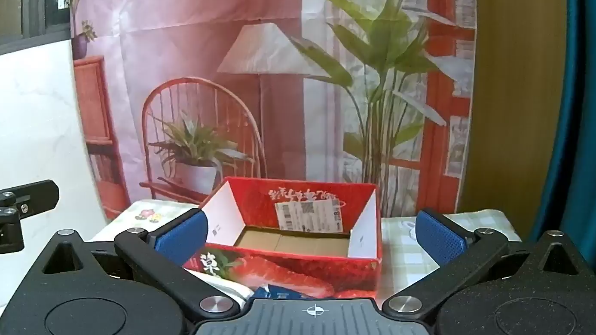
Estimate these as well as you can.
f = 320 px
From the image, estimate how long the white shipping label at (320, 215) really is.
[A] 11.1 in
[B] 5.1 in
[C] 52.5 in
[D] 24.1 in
[B]
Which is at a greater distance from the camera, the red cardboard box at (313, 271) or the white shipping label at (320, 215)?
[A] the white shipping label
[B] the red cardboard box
[A]
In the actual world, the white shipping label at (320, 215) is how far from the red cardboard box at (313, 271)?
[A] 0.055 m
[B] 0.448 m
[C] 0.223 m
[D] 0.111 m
[C]
